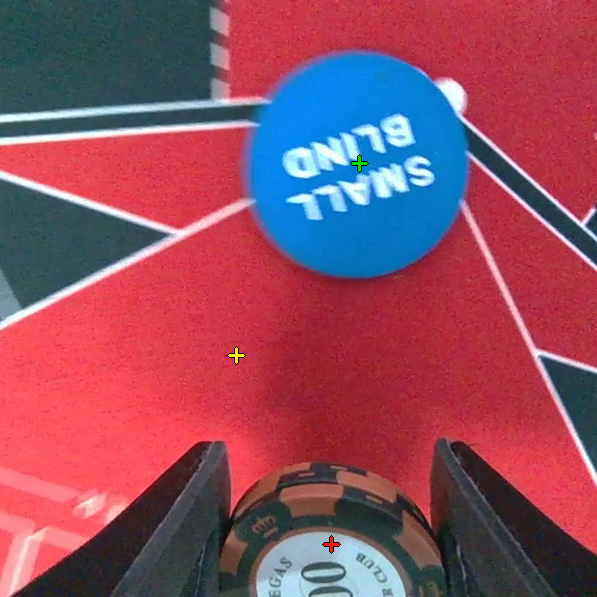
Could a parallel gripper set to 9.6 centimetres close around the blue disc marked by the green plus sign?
Yep.
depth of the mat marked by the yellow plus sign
11 centimetres.
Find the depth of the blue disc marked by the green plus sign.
11 centimetres.
